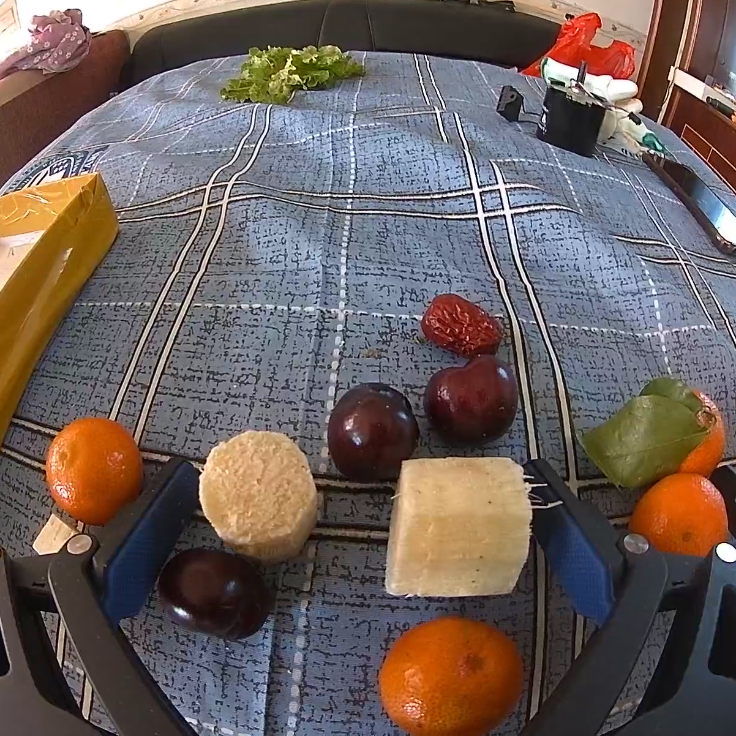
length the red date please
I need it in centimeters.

3.0

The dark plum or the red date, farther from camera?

red date

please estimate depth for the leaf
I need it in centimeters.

9.2

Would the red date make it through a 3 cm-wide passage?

yep

